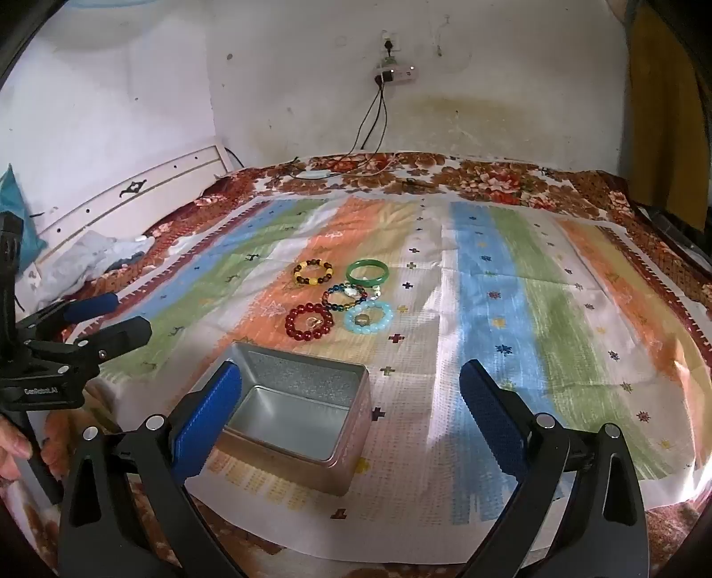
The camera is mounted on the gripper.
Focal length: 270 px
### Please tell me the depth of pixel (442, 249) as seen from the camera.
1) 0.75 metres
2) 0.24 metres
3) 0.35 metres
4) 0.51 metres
4

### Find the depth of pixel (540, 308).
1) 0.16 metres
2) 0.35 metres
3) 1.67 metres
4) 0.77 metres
2

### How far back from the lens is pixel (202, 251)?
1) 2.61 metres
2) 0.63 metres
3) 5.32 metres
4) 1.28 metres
2

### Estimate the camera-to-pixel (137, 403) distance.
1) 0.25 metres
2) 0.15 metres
1

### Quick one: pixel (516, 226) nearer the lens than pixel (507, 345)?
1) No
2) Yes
1

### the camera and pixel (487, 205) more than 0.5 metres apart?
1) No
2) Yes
2

